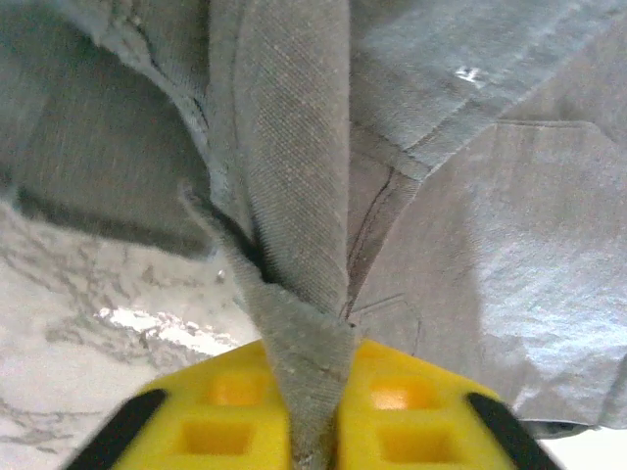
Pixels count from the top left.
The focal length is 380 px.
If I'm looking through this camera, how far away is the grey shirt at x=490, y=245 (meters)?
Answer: Around 0.158 metres
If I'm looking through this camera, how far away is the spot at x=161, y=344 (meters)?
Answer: Around 0.121 metres
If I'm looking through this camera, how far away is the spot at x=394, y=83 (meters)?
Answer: Around 0.120 metres
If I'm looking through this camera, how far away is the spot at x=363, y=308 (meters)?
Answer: Around 0.145 metres
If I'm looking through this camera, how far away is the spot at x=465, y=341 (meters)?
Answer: Around 0.176 metres
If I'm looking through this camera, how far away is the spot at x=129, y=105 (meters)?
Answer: Around 0.097 metres
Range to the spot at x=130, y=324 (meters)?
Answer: Around 0.114 metres
